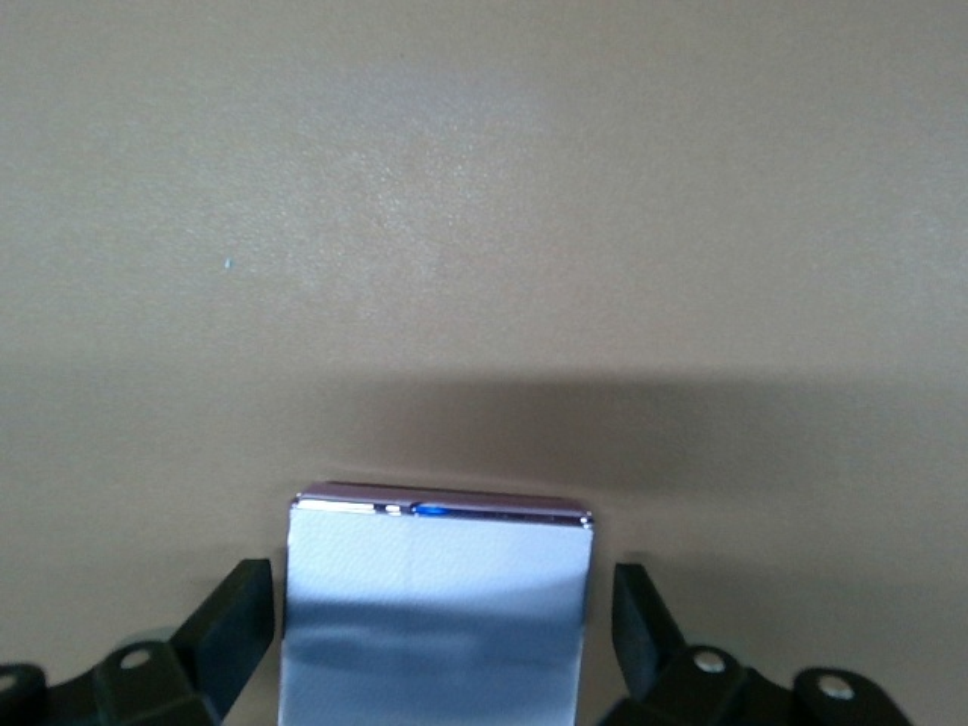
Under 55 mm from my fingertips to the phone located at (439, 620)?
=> Yep.
